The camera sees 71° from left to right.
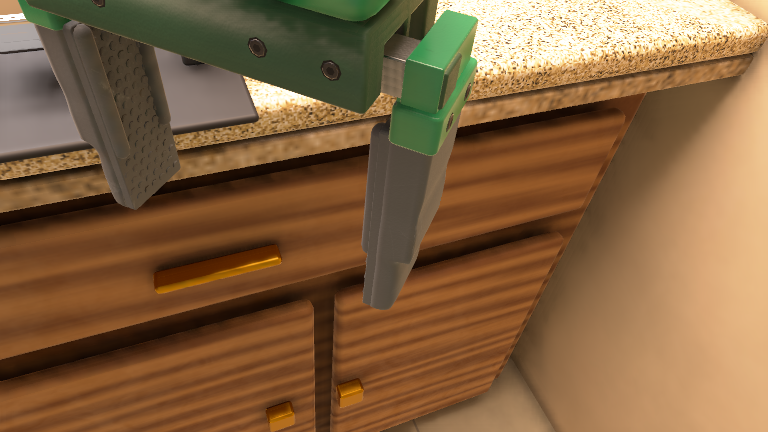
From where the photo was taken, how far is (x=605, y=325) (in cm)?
93.0

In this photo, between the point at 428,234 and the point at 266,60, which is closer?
the point at 266,60

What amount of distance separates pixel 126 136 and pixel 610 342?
916 millimetres

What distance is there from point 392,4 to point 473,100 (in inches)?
15.32

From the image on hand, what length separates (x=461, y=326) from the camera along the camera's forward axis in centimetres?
85.5

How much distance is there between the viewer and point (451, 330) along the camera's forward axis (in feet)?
2.79

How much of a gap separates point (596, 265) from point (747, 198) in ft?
1.00

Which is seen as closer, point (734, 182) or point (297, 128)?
point (297, 128)

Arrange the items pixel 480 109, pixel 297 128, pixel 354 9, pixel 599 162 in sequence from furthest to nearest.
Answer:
pixel 599 162 > pixel 480 109 > pixel 297 128 > pixel 354 9

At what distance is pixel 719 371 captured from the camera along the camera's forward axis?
28.78 inches

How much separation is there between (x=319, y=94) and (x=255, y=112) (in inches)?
8.54

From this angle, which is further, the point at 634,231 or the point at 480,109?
the point at 634,231

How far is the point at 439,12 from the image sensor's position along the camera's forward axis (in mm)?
527

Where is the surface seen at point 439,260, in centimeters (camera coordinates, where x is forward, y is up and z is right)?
(76.6, -6.3, 7.9)

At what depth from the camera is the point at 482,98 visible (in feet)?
1.62

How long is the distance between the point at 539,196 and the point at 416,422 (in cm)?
67.7

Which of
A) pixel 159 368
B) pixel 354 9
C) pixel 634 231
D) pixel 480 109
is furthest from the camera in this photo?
pixel 634 231

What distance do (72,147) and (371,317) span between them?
0.49 meters

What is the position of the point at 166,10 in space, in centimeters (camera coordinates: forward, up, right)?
(12.0, 4.6, -4.9)

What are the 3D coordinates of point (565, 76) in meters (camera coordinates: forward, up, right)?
(0.502, 0.130, 0.169)

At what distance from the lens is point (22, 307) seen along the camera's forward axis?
47.9 cm

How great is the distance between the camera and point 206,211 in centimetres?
48.0

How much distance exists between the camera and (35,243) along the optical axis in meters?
0.44
